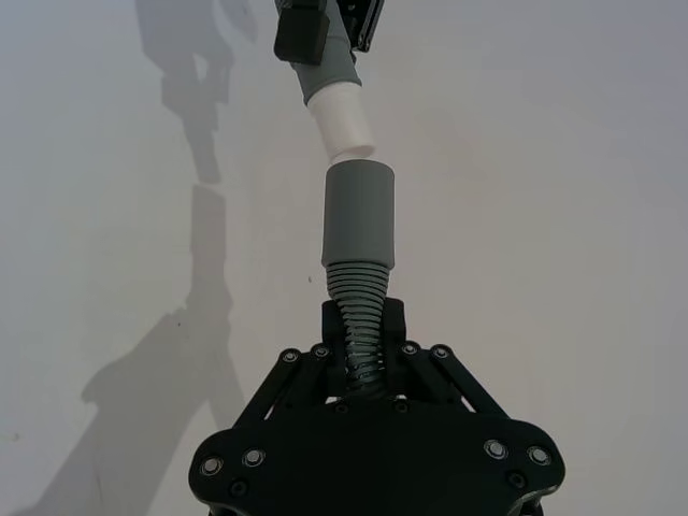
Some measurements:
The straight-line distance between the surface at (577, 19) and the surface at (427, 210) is twenty-eight centimetres.
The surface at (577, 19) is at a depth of forty-nine centimetres.
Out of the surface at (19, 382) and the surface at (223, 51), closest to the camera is the surface at (19, 382).
